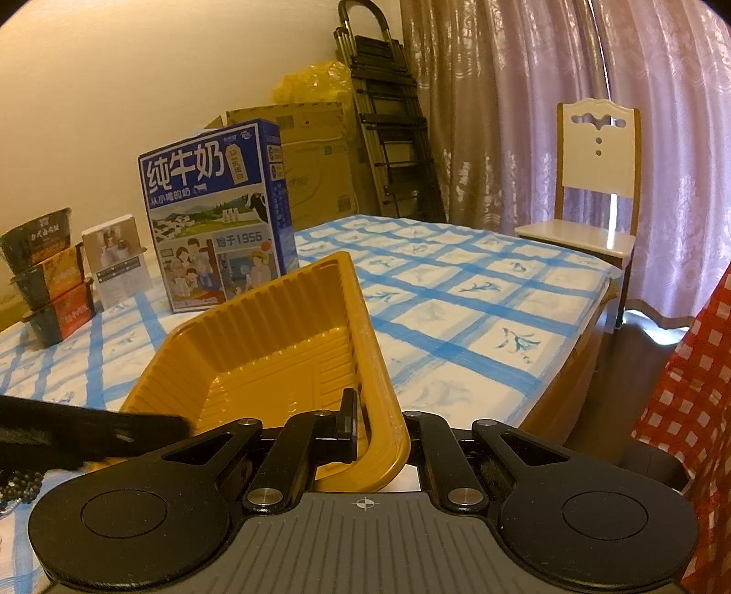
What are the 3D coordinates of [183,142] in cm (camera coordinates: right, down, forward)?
(-26.9, -25.7, 40.8)

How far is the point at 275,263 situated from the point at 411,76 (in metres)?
1.745

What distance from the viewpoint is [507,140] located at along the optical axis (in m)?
1.325

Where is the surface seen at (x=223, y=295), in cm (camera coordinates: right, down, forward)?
(-22.5, -3.2, 51.2)

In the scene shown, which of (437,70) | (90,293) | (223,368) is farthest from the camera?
(437,70)

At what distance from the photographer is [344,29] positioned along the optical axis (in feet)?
4.164

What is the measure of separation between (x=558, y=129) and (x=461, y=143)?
568mm

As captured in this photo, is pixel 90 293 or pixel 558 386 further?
pixel 90 293

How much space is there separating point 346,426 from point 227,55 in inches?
63.28

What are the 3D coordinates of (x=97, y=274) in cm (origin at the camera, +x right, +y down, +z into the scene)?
(-57.6, -9.0, 56.8)

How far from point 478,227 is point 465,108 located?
2.106 feet

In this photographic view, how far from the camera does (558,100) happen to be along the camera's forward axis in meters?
1.078

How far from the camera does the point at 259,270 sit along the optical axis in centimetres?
49.3

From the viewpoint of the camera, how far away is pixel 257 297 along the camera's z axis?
32.7cm

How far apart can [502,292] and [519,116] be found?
1.282 m

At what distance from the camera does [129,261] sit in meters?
0.617

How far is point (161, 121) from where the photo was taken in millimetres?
999

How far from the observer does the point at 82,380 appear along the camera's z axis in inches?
13.74

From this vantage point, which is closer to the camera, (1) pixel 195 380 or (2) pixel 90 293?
(1) pixel 195 380

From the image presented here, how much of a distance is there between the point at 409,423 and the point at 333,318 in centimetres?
24.2

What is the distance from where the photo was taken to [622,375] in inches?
37.46

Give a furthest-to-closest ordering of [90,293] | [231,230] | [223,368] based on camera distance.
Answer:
1. [90,293]
2. [231,230]
3. [223,368]

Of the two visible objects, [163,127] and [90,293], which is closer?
[90,293]
